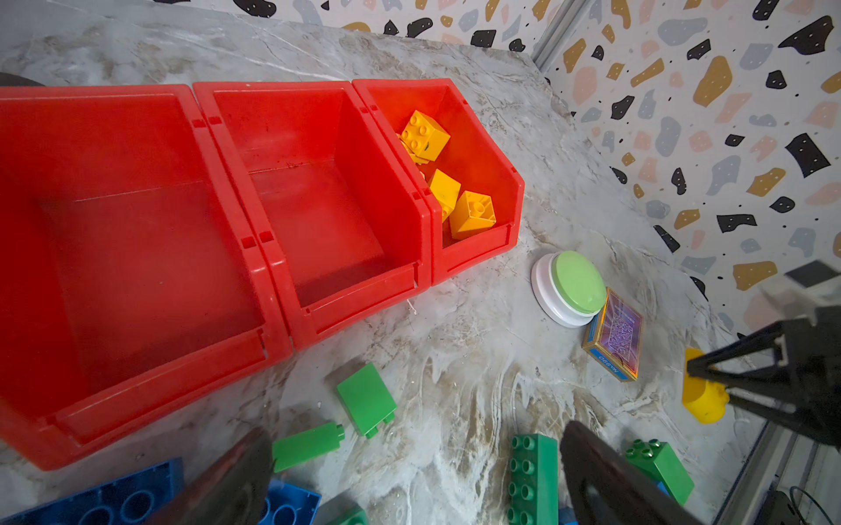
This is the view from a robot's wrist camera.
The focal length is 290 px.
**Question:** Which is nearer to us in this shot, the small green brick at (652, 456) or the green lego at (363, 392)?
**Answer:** green lego

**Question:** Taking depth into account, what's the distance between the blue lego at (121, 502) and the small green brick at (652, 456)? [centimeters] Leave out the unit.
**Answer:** 39.4

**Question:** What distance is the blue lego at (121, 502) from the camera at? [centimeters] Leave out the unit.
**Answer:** 15.2

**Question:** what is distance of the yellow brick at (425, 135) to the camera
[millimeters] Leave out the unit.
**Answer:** 309

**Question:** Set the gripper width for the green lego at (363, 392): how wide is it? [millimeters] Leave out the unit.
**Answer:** 31

